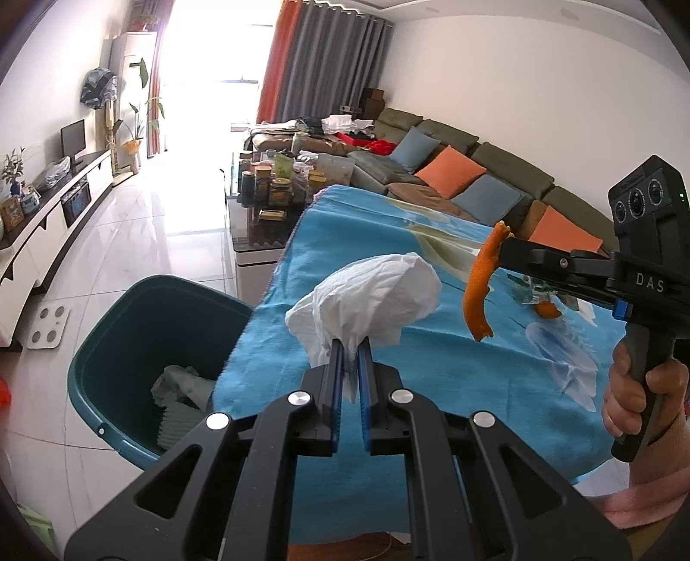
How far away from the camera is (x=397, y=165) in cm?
208.4

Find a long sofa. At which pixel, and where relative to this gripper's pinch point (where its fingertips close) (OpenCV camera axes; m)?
[509,167], offset (1.162, -0.835, 1.406)

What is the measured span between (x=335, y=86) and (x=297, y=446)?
384.9cm

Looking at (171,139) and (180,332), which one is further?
(171,139)

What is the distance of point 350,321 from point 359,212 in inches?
10.46

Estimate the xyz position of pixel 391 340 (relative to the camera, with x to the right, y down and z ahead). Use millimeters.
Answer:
(21, 31, 128)

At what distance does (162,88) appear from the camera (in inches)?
77.94

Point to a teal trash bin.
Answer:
(130, 319)

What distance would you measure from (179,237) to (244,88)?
268.4cm

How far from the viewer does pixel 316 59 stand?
252.4 cm

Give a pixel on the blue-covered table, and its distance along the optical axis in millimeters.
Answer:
(431, 367), 177 millimeters

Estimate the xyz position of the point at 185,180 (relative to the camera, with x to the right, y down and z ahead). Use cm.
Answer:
(-154.5, -93.0, 205.2)

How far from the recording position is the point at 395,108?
280.9 cm

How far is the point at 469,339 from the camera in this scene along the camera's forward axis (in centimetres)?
20.6

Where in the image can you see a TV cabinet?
[52, 207]

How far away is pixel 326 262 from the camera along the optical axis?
9.94 inches

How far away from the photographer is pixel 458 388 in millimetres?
167

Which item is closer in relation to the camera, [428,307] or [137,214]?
[428,307]

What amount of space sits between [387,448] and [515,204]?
1762 millimetres

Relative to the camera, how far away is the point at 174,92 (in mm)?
2263

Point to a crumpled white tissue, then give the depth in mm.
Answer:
(371,298), 124 mm

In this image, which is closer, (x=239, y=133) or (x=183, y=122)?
(x=183, y=122)
